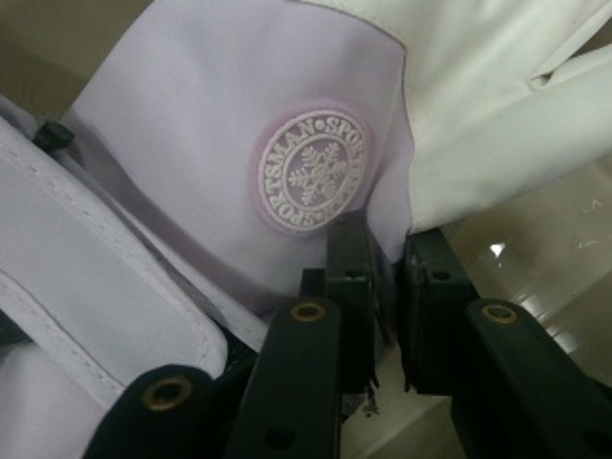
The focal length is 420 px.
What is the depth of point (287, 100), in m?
0.085
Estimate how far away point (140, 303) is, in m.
0.072
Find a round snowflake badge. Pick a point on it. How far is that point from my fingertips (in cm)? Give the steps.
Where the fingertips would meet: at (370, 253), depth ≈ 11.2 cm
Round snowflake badge: at (314, 173), depth ≈ 8.6 cm
Ahead = object depth - fingertip depth = 8.6 - 11.2 = -2.6 cm
Right of the fingertips ≈ -1.4 cm
Down from the fingertips ≈ -1.8 cm
Total distance = √(ahead² + right² + down²) = √((-2.6)² + (-1.4)² + (-1.8)²) = 3.5 cm
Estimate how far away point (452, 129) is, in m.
0.096
